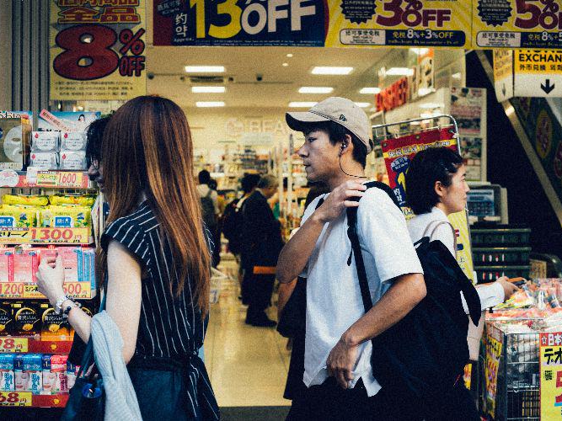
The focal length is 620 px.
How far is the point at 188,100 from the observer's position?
51.6 feet

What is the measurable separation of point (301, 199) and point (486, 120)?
9.07ft

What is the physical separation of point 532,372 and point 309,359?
1597mm

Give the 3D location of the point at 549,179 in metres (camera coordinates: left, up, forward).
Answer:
(-3.21, 0.37, 7.38)

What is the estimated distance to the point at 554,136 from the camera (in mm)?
7247

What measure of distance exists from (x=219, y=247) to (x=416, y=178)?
7.65m

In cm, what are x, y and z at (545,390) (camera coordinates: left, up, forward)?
(-129, -88, 303)

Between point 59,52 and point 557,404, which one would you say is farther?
point 59,52

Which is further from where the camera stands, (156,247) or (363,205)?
(363,205)

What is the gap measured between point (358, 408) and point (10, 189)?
10.0ft

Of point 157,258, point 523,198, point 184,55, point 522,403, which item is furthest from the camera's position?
point 184,55

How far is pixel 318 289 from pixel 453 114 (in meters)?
5.57

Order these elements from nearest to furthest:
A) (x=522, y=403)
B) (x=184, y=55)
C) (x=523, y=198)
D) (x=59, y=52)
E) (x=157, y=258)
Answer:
1. (x=157, y=258)
2. (x=522, y=403)
3. (x=59, y=52)
4. (x=523, y=198)
5. (x=184, y=55)

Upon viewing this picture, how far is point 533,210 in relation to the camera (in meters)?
7.81

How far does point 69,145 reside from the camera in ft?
10.4

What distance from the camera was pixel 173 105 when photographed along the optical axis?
5.47ft

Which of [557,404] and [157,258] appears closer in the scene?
[157,258]

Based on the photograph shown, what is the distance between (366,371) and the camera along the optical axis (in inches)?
73.2

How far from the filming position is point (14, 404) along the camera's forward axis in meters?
3.05

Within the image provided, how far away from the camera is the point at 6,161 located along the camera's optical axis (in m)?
3.14

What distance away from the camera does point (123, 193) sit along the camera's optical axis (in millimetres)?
1609

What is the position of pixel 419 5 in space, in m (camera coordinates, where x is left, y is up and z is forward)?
(-1.02, 1.51, 4.56)

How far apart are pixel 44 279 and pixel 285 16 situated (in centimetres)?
321
